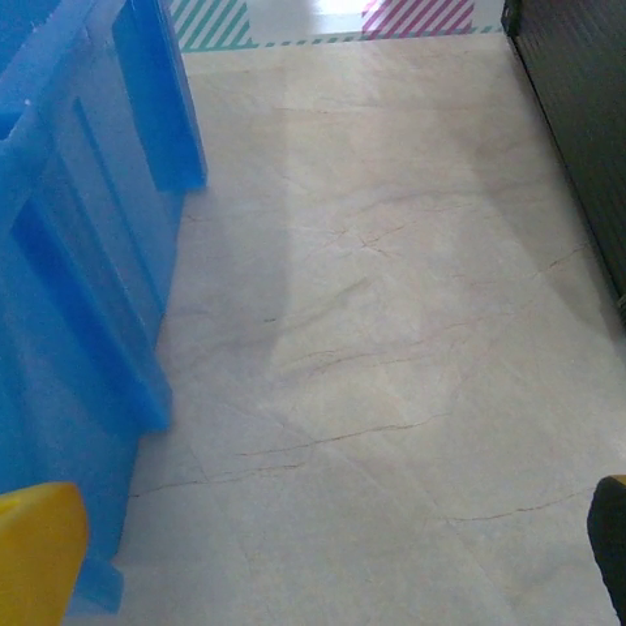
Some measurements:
<question>Estimate the left/right move needed to align the gripper with the blue tray near (51, 202). I need it in centimetres.</question>
<answer>left 6.1 cm</answer>
<question>In this picture, how far from the camera is the blue tray near (51, 202) in centimetres?</question>
<answer>10.8 cm</answer>
<question>In the gripper frame, what's the up/down move from the current aim to the blue tray near (51, 202) in centimetres?</question>
<answer>up 4.6 cm</answer>
